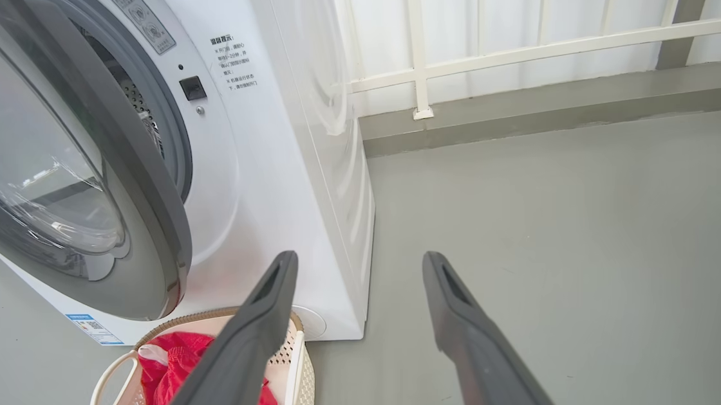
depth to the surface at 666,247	58.6 cm
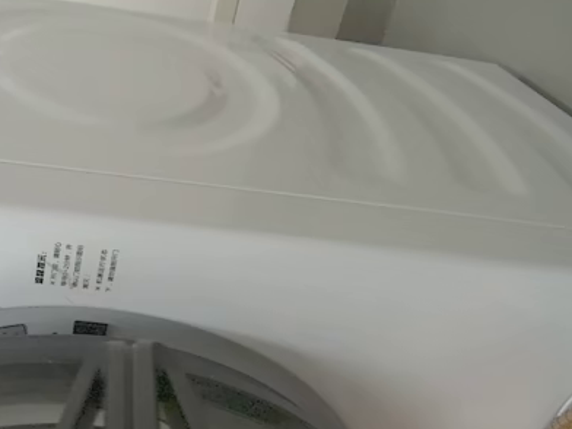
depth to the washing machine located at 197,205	42.7 cm
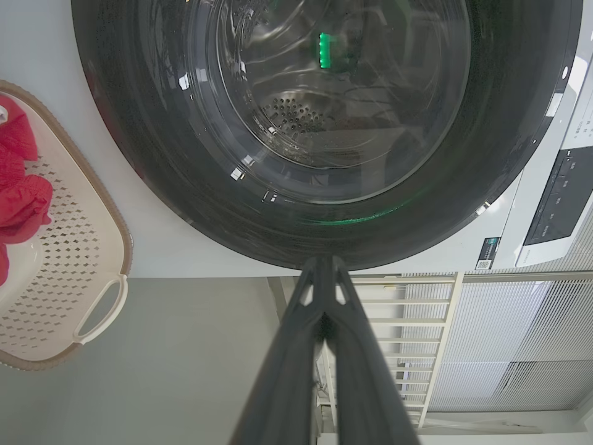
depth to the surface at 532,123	26.9 cm
